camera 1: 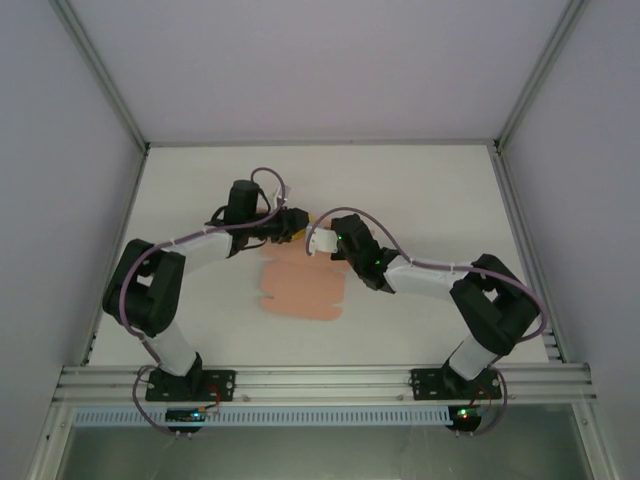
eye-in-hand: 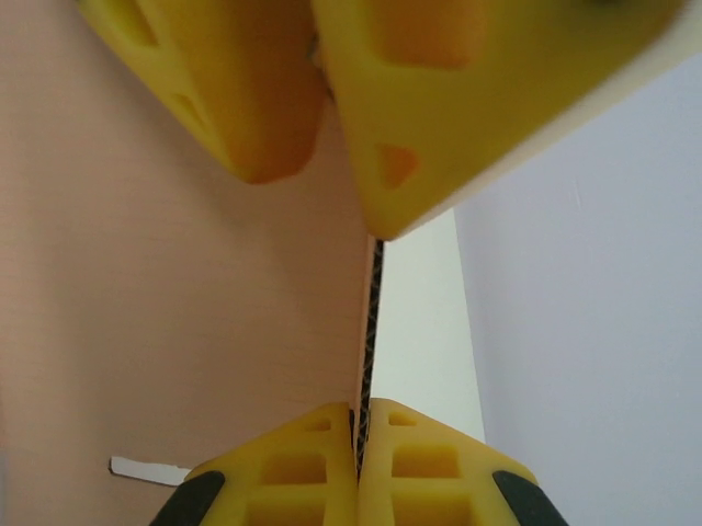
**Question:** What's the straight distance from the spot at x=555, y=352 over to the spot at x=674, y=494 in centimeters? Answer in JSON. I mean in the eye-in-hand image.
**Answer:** {"value_cm": 16.3}

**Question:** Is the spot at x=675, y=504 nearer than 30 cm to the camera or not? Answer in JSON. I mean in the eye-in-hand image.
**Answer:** {"value": false}

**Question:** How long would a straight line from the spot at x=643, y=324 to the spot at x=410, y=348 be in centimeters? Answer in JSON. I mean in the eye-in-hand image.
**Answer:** {"value_cm": 21.7}

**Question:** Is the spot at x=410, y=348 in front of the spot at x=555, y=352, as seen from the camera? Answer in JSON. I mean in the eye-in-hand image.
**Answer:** {"value": true}

